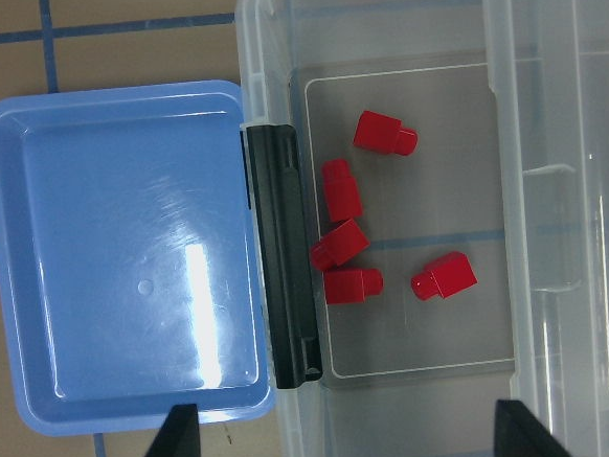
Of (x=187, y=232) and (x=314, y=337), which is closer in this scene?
(x=314, y=337)

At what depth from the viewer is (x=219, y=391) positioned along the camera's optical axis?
1.660 ft

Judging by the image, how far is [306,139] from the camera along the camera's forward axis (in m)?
0.490

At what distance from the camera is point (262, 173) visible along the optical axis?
0.317 metres

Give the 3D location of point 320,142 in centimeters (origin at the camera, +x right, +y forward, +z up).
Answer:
(1.6, 49.1, 8.6)

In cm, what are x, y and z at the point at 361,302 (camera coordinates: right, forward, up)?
(5.9, 50.0, -7.7)

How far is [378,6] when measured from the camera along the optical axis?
0.484 meters

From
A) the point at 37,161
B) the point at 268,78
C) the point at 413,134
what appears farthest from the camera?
the point at 37,161

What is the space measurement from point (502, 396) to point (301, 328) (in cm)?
29.9

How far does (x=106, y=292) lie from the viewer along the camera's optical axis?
500mm

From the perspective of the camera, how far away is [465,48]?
488mm

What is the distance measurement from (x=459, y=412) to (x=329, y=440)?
0.142m

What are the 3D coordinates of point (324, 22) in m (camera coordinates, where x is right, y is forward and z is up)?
(0.020, 0.484, 0.204)

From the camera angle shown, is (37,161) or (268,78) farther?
(37,161)

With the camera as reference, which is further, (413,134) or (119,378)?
(119,378)

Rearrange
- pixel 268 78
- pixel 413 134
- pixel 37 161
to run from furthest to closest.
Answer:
pixel 37 161 → pixel 413 134 → pixel 268 78

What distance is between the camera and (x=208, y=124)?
491 millimetres

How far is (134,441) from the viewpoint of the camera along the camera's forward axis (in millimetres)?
510

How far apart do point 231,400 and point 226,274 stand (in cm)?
13.0

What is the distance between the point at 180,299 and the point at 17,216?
0.589 feet

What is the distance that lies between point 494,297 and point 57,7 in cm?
53.0

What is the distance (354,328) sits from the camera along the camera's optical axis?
502 millimetres

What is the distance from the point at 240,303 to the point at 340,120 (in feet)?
0.700
